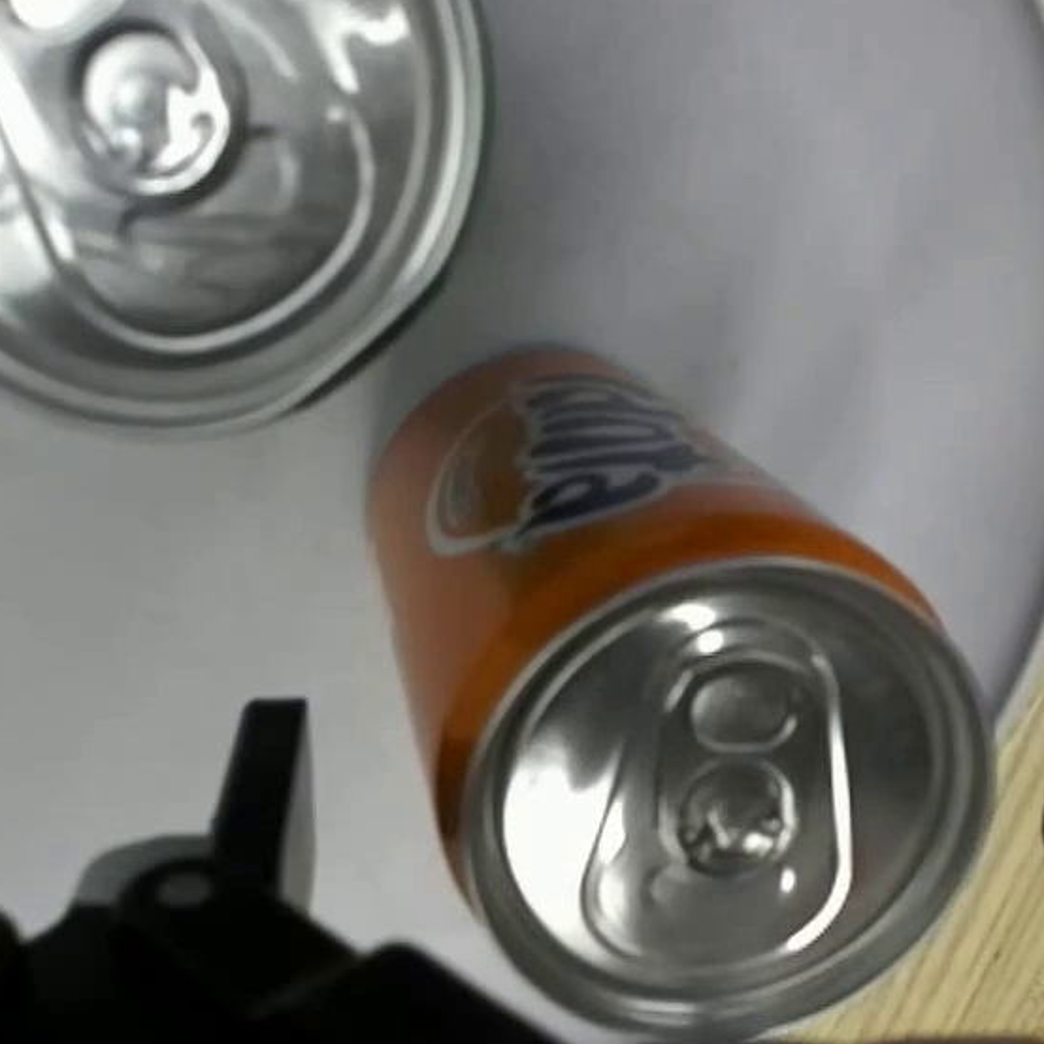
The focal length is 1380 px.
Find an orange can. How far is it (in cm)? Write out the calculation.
Position in the image: (700, 722)
Edge pixels: (487, 924), (795, 498)
Apparent size = √((795 - 487)² + (924 - 498)²) = 526 px
Physical size ≈ 5.3 cm
Depth = focal length × physical size / apparent size = 1380 × 5.3 / 526 = 13.9 cm
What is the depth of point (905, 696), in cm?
13.5
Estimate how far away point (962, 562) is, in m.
0.236
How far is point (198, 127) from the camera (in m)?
0.111
